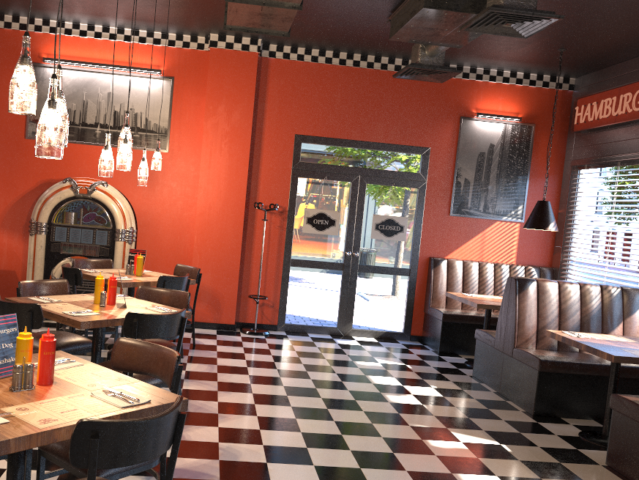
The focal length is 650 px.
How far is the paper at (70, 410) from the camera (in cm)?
242.7
